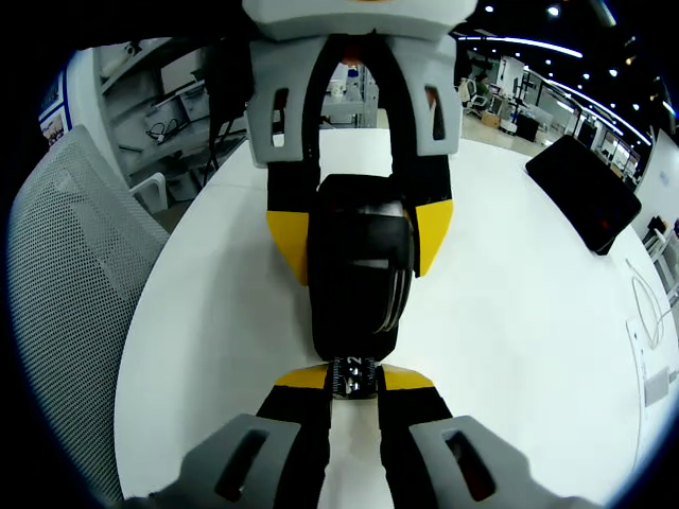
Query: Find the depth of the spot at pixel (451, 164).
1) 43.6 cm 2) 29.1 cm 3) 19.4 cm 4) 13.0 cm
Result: 2
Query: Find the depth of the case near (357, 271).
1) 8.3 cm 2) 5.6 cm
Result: 1
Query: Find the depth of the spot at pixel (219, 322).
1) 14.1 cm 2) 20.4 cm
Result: 1
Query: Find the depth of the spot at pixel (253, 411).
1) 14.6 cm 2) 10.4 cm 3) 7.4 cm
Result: 2
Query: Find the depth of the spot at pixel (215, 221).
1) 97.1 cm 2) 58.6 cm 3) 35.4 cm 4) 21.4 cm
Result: 4
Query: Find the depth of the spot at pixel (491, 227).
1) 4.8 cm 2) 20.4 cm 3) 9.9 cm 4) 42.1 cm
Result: 2
